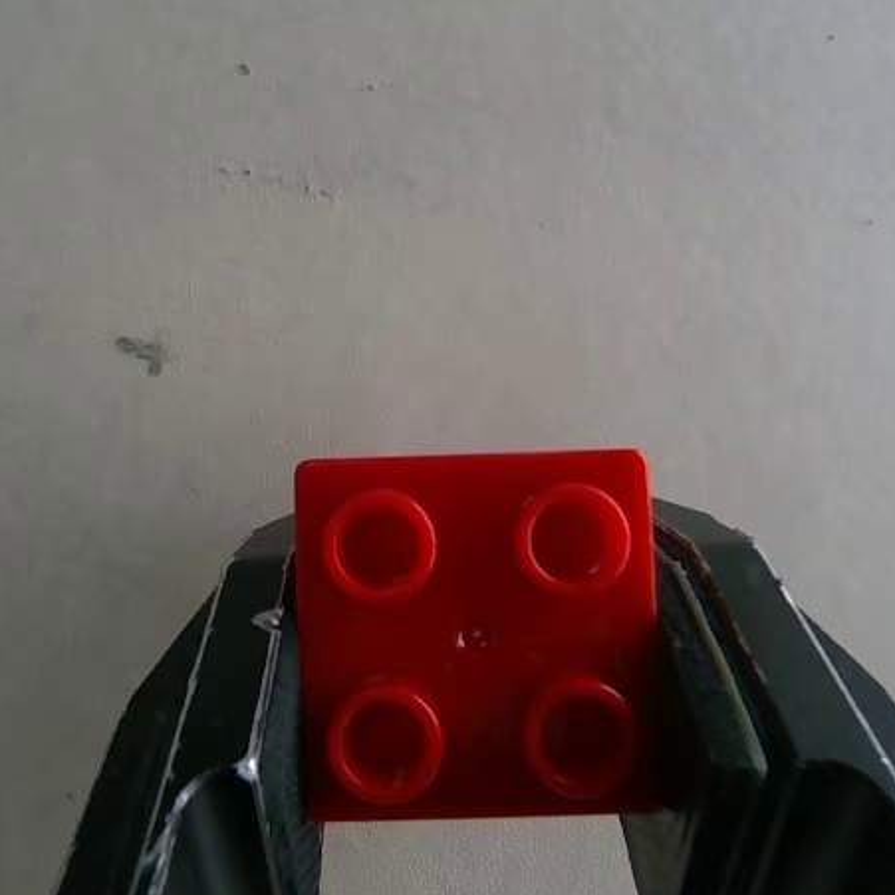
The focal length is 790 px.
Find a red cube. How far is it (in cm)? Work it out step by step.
Position in the image: (477, 588)
Edges: (471, 455), (482, 816)
Size in the image = sqrt((482 - 471)^2 + (816 - 455)^2) = 361 px
True size ≈ 3.2 cm
Distance = focal length * true size / size in the image = 790 * 3.2 / 361 = 7.0 cm
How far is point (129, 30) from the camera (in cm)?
13.6
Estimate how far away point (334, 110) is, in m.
0.136
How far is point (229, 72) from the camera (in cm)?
13.6
